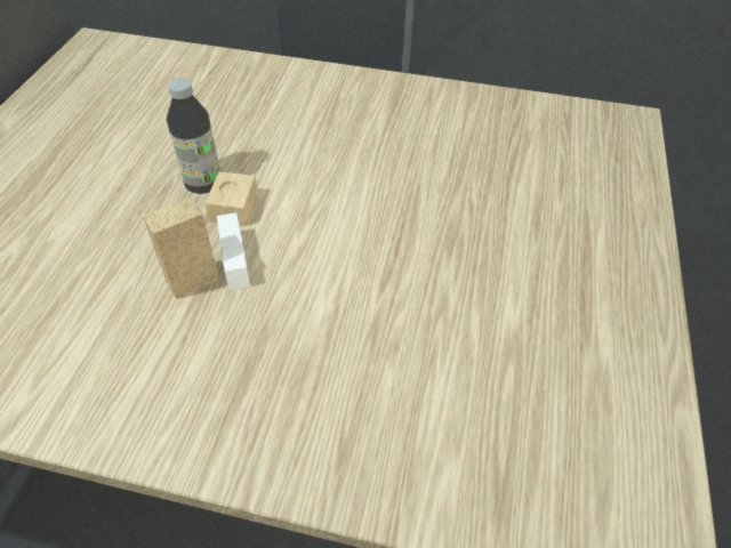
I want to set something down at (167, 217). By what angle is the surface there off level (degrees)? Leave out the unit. 0
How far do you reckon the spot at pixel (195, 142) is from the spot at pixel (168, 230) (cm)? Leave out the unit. 19.5
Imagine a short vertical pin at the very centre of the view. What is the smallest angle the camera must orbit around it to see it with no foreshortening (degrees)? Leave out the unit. 50
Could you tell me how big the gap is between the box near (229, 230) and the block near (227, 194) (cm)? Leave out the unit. 1.4
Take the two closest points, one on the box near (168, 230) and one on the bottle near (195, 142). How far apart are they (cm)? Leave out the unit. 14.2
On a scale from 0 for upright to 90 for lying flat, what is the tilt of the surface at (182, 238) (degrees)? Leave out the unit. 0
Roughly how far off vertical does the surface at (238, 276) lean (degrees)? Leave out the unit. 0
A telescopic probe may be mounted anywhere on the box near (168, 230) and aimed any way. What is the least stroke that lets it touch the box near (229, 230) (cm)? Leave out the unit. 1.0
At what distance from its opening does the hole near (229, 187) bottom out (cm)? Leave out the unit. 0.5
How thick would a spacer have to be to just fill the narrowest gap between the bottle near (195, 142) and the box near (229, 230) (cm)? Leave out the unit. 9.6
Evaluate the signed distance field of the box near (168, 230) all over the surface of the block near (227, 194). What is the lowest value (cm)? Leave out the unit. 7.6
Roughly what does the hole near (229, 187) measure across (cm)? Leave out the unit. 2.7
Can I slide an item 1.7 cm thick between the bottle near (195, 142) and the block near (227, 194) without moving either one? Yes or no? No.
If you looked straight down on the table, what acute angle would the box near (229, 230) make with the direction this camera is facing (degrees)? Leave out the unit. 15
